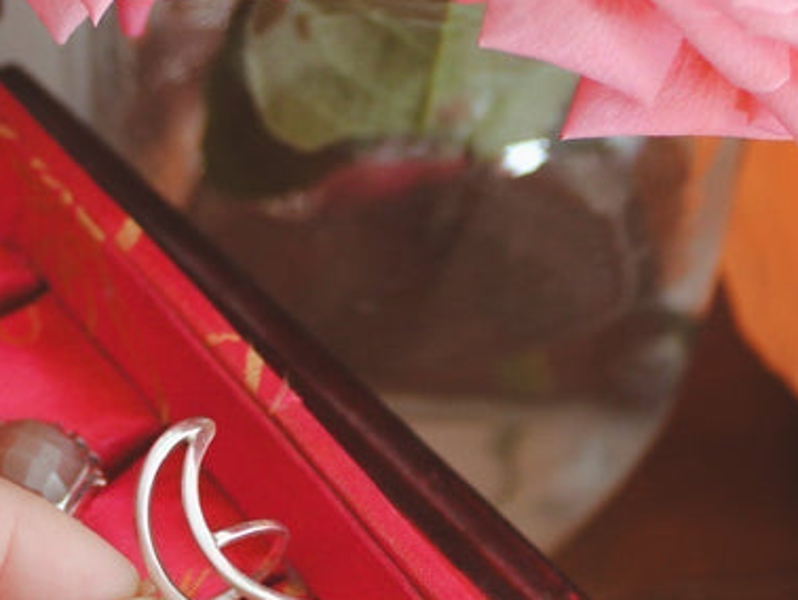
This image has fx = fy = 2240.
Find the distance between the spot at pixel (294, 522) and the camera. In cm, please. 26.0 cm.
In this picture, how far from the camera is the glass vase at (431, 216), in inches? 12.5 in.
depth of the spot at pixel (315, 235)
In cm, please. 32.7 cm.
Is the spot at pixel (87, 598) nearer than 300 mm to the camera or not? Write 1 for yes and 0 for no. 1
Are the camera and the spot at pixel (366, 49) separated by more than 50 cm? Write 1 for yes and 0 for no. 0
